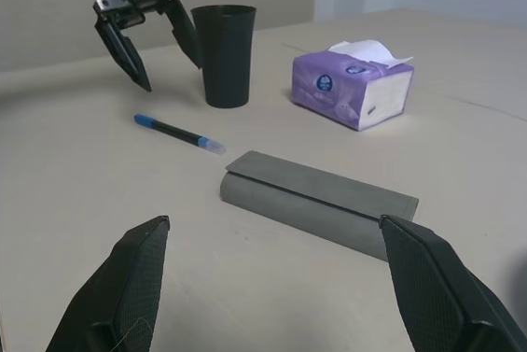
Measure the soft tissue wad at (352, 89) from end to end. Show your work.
Actual span ≈ 15.0 cm
Edge pixels: (293, 75), (404, 102)
Span in pixels = √((404 − 293)² + (102 − 75)²) = 114 px
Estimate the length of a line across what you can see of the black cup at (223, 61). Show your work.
Actual span ≈ 13.1 cm
Edge pixels: (223, 6), (223, 107)
Span in pixels = 107 − 6 = 101 px
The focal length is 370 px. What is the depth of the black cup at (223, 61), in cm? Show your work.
Distance from the camera = focal length × actual span / span in pixels = 370 × 13.1 / 101 = 48.0 cm
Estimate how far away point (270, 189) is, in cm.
31.4
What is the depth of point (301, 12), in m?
1.264
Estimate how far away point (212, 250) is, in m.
0.290
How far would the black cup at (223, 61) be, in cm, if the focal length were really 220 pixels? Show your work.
Distance from the camera = focal length × actual span / span in pixels = 220 × 13.1 / 101 = 28.5 cm
